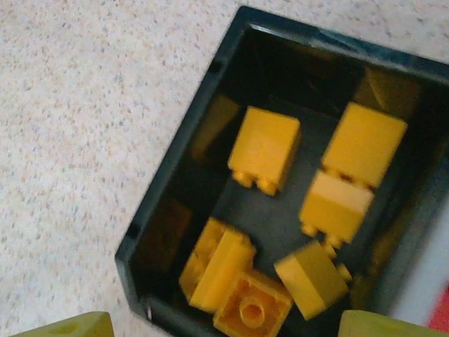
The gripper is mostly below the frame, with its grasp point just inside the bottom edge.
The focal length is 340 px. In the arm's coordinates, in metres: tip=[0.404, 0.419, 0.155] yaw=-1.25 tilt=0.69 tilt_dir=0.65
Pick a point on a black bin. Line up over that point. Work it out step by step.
Black bin: pixel (277, 64)
Spot straight below the gripper: (270, 298)
Error right in the image ~ 0.011 m
Error up in the image ~ 0.124 m
Image right, in the arm's axes = (cos(yaw), sin(yaw)) = (cos(-1.25), sin(-1.25)) = (0.315, -0.949)
Image up, in the arm's axes = (-sin(yaw), cos(yaw)) = (0.949, 0.315)
Move = error right * image right + error up * image up = 0.011 * (0.315, -0.949) + 0.124 * (0.949, 0.315) = (0.121, 0.029) m
Goal = tip + move = (0.404, 0.419) + (0.121, 0.029) = (0.525, 0.448) m
Distance to move = sqrt(0.121**2 + 0.029**2) = 0.124 m
Lined up already (within 0.02 m)? 0.124 >= 0.02, so no
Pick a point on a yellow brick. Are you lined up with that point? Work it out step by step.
Yellow brick: pixel (252, 312)
Spot straight below the gripper: (270, 298)
Error right in the image ~ -0.011 m
Error up in the image ~ -0.007 m
Image right, in the arm's axes = (cos(yaw), sin(yaw)) = (cos(-1.25), sin(-1.25)) = (0.315, -0.949)
Image up, in the arm's axes = (-sin(yaw), cos(yaw)) = (0.949, 0.315)
Move = error right * image right + error up * image up = -0.011 * (0.315, -0.949) + (-0.007) * (0.949, 0.315) = (-0.010, 0.008) m
Goal = tip + move = (0.404, 0.419) + (-0.010, 0.008) = (0.394, 0.427) m
Distance to move = sqrt((-0.010)**2 + 0.008**2) = 0.013 m
Lined up (within 0.02 m)? 0.013 < 0.02, so yes
